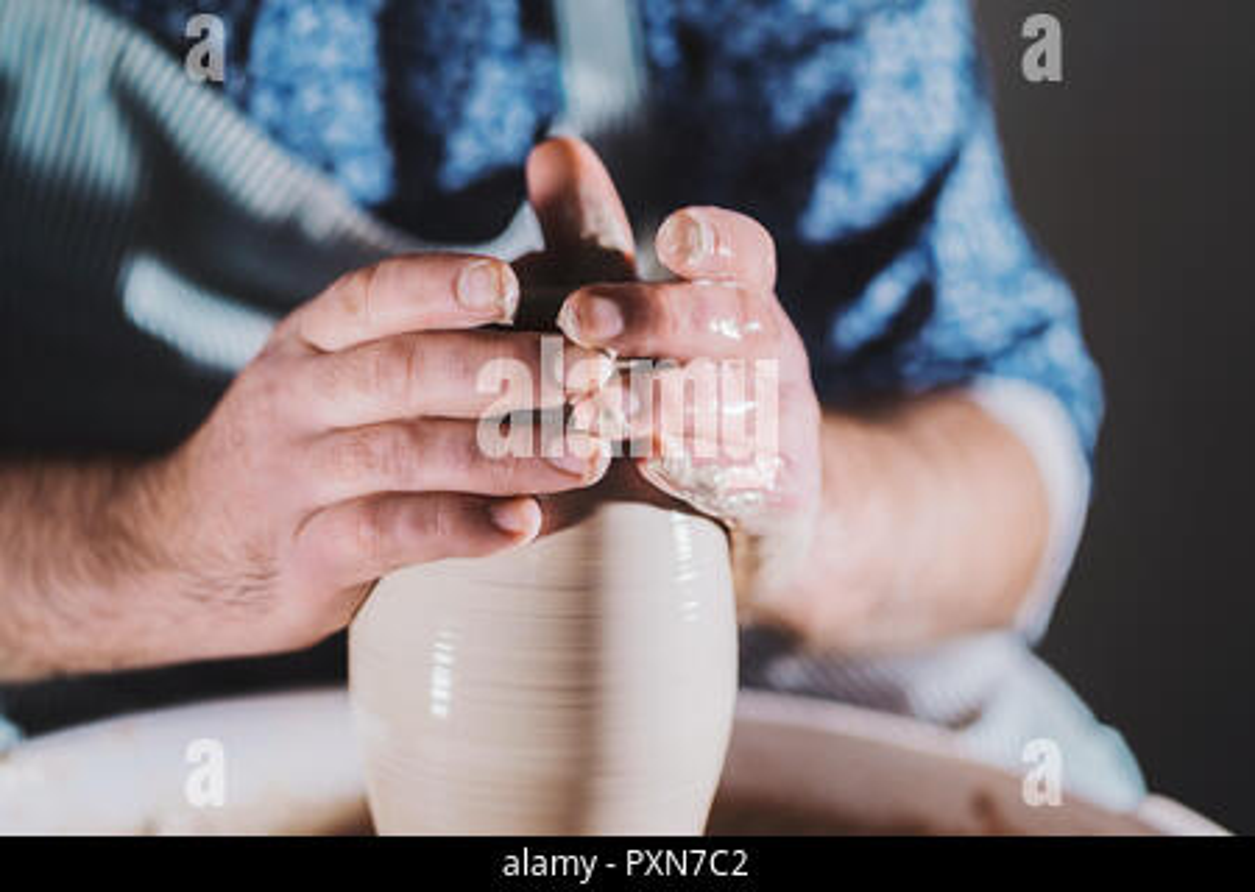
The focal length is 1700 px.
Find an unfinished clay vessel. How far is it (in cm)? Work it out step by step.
Location: (553, 681)
Edges: (363, 745), (734, 620)
Span in pixels = √((734 − 363)² + (745 − 620)²) = 391 px
Actual span ≈ 10.8 cm
Distance = focal length × actual span ÷ span in pixels = 1700 × 10.8 ÷ 391 = 47.0 cm
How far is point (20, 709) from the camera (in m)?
0.681
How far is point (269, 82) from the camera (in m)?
0.684
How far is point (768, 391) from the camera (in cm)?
49.4
